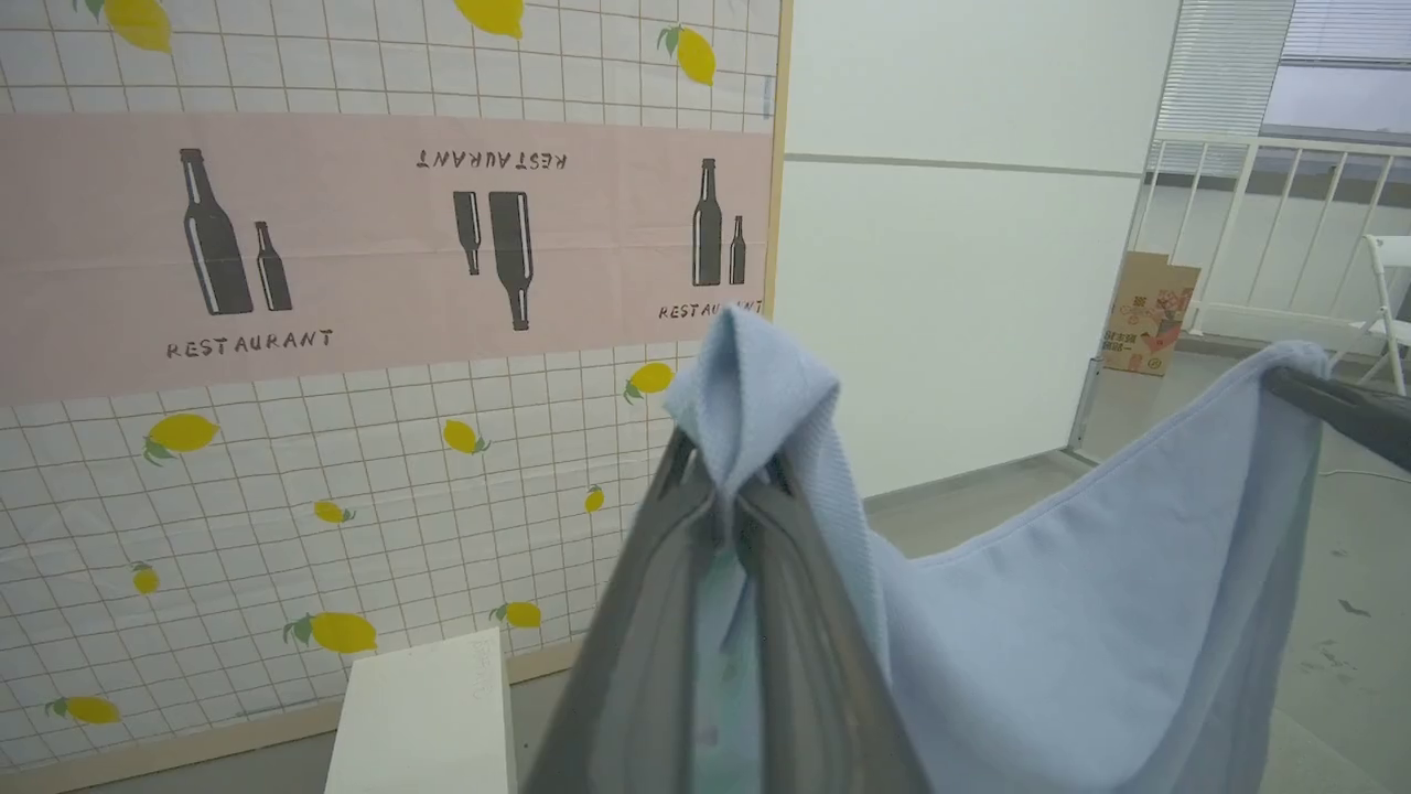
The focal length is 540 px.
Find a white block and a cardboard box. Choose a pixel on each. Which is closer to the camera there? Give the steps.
White block: pixel (423, 718), depth ~ 73.9 cm
Cardboard box: pixel (1146, 314), depth ~ 230.9 cm
Comparison: 73.9 < 230.9
Closer to the camera: white block
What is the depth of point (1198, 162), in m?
2.629
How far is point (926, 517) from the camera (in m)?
1.413
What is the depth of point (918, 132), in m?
1.068
